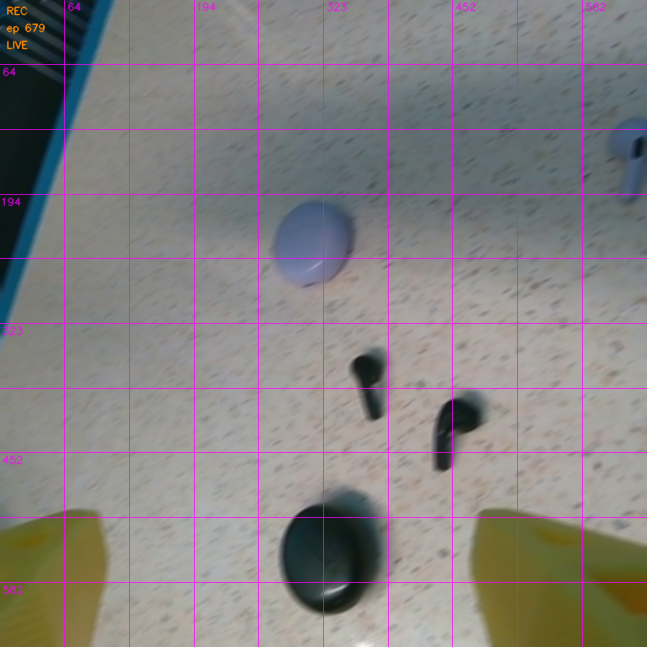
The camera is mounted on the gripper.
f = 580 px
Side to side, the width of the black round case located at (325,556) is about 1.8 inches.
